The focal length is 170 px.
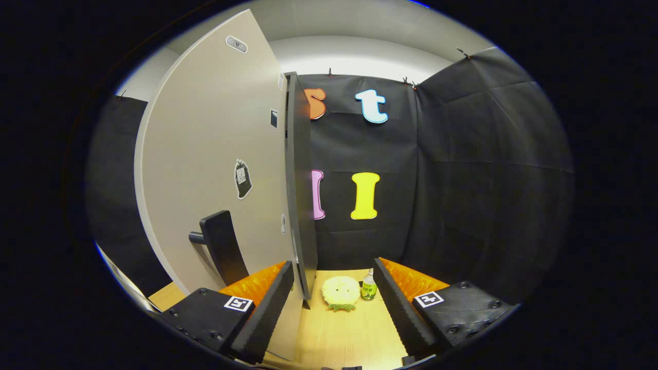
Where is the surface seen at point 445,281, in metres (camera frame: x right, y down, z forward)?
(0.591, 0.538, 0.609)

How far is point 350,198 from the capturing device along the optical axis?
0.933 m

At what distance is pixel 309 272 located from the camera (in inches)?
20.22

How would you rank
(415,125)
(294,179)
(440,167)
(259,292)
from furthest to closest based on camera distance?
(415,125), (440,167), (294,179), (259,292)

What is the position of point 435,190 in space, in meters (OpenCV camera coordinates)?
(0.541, -0.005, 0.774)

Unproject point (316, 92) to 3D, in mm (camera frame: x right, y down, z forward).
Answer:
(-95, -652, 802)

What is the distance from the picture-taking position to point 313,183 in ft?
2.966

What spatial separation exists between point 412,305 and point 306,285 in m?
0.493

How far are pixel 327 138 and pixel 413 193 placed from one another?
2.042 ft

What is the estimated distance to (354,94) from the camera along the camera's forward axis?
2.714ft

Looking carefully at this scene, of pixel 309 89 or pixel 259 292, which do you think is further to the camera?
pixel 309 89

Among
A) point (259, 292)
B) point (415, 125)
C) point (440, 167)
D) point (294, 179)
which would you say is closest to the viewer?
point (259, 292)

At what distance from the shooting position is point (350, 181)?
91.5cm

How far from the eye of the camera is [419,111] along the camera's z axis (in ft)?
2.670

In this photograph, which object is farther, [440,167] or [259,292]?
[440,167]

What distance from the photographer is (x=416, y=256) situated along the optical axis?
88.1 centimetres

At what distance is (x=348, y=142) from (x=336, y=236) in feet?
2.030

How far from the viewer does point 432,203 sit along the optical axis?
0.798m

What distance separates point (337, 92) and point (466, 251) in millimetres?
1168

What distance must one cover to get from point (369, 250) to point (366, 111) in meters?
0.970

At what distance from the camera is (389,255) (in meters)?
1.007

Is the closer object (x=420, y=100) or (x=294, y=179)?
(x=294, y=179)

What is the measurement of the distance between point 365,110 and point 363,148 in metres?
0.265
